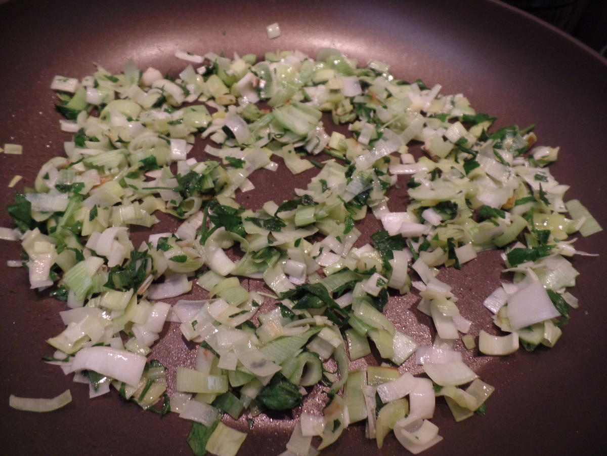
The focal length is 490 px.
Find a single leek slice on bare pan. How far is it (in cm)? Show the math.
Position in the image: (40, 402)
Opposite edges: (8, 404), (71, 401)
Size in pixels = √((71 - 8)² + (404 - 401)²) = 63 px
True size ≈ 2.5 cm
Distance = focal length × true size / size in pixels = 490 × 2.5 / 63 = 19.4 cm
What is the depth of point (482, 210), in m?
0.255
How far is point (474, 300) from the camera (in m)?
0.239
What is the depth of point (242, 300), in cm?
22.4
